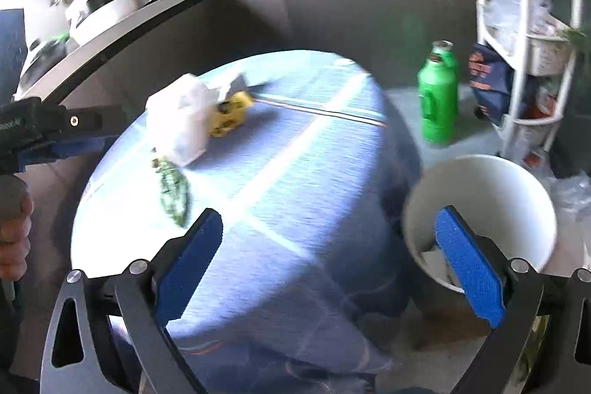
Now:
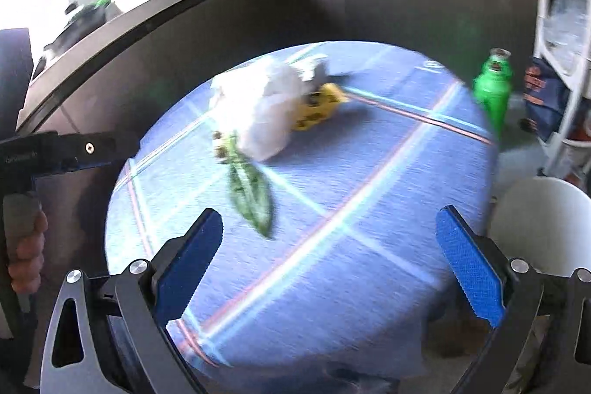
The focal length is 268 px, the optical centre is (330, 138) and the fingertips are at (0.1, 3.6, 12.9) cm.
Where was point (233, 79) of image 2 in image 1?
[160, 98]
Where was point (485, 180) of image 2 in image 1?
[371, 160]
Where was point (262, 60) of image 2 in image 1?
[182, 79]
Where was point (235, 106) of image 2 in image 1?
[161, 121]
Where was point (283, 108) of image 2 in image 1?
[196, 117]
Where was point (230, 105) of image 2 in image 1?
[158, 121]
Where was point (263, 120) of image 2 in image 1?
[181, 130]
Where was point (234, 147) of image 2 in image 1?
[164, 157]
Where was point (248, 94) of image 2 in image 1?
[169, 109]
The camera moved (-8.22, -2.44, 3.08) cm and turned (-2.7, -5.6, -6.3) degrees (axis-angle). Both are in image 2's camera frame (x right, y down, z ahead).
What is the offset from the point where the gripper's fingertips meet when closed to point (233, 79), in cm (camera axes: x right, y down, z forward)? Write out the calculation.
Match in image 1: (160, 98)
Lens distortion: too large to triangulate
Depth: about 31.7 cm
Right of the camera: about -12.3 cm
Down from the camera: about -7.5 cm
Offset = (right, down, depth) - fingertips = (-12.3, -7.5, 31.7) - (0.1, 3.6, 12.9) = (-12.4, -11.1, 18.8) cm
Would the fingertips close on that exact spot? no
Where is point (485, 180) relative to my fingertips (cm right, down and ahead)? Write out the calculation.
Match in image 1: (371, 160)
Lens distortion: too large to triangulate
Depth: about 21.6 cm
Right of the camera: about 14.3 cm
Down from the camera: about 3.9 cm
Offset = (right, down, depth) - fingertips = (14.3, 3.9, 21.6) - (0.1, 3.6, 12.9) = (14.2, 0.3, 8.7) cm
Would the fingertips close on that exact spot? no
